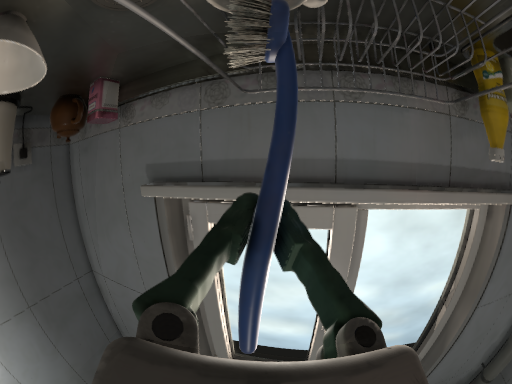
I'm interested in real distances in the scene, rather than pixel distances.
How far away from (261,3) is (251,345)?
213mm

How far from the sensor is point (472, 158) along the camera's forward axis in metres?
0.30

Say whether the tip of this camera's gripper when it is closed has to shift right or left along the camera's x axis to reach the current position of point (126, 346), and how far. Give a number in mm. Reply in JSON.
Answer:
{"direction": "left", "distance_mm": 31}

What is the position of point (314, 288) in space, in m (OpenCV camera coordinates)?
(0.027, 0.044, 0.083)

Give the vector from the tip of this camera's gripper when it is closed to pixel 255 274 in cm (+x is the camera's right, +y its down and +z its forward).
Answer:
(-0.4, 3.0, -3.0)

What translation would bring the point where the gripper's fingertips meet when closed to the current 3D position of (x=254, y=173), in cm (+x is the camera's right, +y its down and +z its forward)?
(-0.7, -5.4, 30.5)

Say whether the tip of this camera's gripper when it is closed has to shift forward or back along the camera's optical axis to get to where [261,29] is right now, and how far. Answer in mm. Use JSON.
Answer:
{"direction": "back", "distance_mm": 54}

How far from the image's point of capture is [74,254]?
63.4 centimetres

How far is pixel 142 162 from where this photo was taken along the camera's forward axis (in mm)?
511

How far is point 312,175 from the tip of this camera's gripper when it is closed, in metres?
0.30

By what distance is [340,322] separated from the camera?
63 mm

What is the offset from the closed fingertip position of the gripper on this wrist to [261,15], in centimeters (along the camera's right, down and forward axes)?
(-0.1, -10.2, -6.0)

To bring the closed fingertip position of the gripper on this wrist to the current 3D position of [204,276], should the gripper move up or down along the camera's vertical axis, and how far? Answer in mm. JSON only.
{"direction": "down", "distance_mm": 17}

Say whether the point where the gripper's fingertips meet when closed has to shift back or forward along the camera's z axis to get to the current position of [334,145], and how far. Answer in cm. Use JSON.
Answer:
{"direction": "forward", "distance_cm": 25.3}

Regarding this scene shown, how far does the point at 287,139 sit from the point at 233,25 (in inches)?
2.51

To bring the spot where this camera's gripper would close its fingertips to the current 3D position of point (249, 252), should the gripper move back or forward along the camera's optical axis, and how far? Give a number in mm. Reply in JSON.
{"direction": "back", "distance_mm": 28}

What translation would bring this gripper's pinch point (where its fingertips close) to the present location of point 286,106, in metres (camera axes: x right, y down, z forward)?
(0.011, -0.057, -0.041)

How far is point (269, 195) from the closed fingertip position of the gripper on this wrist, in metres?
0.04

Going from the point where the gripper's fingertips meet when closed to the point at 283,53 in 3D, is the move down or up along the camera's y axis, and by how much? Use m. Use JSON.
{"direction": "up", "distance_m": 0.086}
